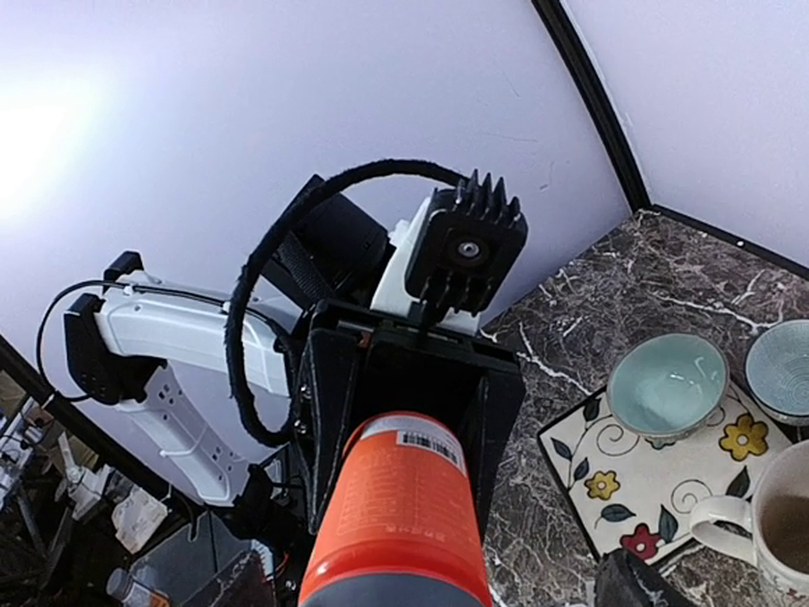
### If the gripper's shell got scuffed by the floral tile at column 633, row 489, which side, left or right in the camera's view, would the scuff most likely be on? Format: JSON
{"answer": "right"}

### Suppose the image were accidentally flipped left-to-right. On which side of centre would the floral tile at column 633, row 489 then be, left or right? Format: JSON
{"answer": "left"}

